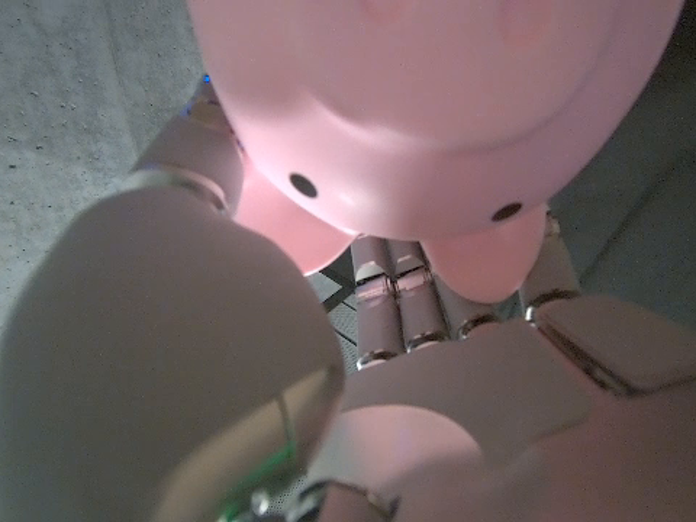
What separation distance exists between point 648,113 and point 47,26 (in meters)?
1.036

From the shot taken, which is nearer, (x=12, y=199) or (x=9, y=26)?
(x=9, y=26)

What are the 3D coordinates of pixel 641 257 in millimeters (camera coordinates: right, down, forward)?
(453, -5, 451)

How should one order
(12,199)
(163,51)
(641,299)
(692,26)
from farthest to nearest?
(163,51), (12,199), (641,299), (692,26)

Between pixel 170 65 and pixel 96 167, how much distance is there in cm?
29.0

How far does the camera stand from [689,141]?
37.5cm

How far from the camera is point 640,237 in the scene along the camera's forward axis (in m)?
0.444

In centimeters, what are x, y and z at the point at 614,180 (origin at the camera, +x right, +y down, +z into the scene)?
(39.4, -11.0, 44.0)

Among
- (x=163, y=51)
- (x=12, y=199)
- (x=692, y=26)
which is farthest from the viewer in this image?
(x=163, y=51)

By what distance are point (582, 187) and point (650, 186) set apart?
83mm

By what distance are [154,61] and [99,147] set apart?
0.229 metres

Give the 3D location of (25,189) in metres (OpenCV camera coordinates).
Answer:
(-0.666, -0.136, 0.756)

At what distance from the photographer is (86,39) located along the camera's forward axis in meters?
0.742

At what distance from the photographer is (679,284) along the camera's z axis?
17.06 inches

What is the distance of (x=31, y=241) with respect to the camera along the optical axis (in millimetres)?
795

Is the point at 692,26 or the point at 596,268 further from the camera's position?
the point at 596,268

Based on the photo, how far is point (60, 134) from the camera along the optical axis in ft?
2.509

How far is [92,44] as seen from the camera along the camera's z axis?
2.463 ft

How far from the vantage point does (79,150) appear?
801mm

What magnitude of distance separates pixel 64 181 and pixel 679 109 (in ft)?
3.727

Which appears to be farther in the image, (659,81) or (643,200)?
(643,200)

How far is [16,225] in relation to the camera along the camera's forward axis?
0.767 m

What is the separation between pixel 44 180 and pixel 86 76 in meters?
0.225
